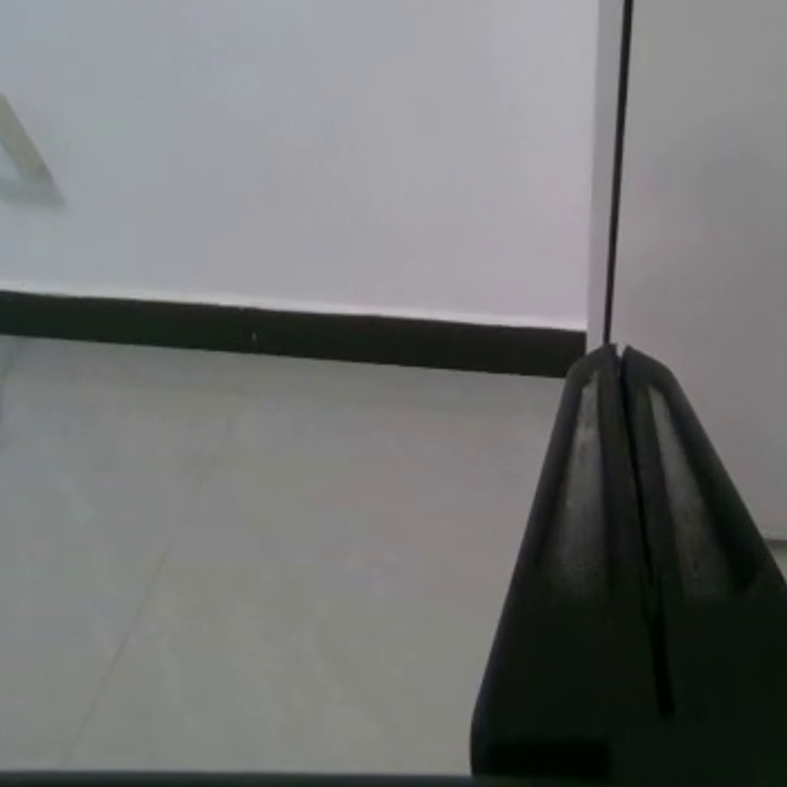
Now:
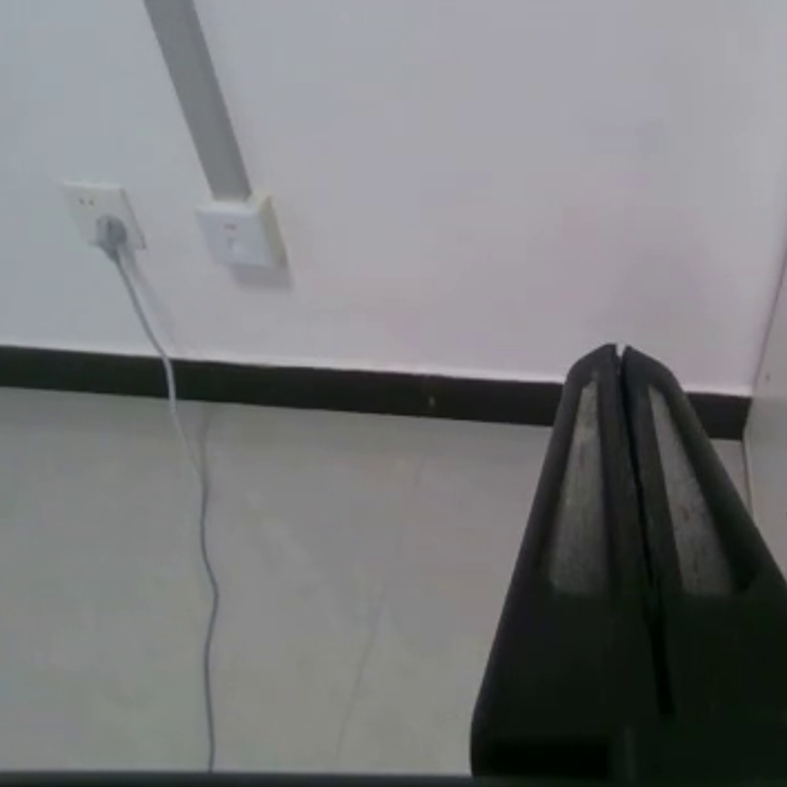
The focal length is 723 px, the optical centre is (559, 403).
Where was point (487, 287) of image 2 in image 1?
[279, 204]
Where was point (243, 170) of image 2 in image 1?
out of view
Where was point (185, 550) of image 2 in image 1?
out of view
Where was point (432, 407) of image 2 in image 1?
[253, 345]
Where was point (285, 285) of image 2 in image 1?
[53, 202]
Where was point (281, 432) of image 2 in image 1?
[86, 372]
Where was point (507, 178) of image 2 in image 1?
[266, 66]
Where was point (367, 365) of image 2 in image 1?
[172, 296]
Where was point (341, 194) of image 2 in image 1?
[78, 89]
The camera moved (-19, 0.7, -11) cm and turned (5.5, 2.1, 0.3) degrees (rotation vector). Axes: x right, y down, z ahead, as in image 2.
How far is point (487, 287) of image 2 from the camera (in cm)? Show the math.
Same point in image 1: (279, 204)
Lens distortion: small
Corrected for the turn = (279, 204) rotated by (-5.5, -2.1, -0.3) degrees = (254, 276)
Shift in x = 254 - 487 = -233 px
Pixels from centre = 254 - 559 = -305 px
Depth = (focal length · move right - pixels from centre · move ahead) / shift = (723 · (-19) - (-305) · (-11)) / (-233) = (-13737 - 3355) / (-233) = -17092 / (-233) = 73.4 cm
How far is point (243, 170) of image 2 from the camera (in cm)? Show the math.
Same point in image 1: out of view, so can't triangulate
Depth ≈ 65.5 cm
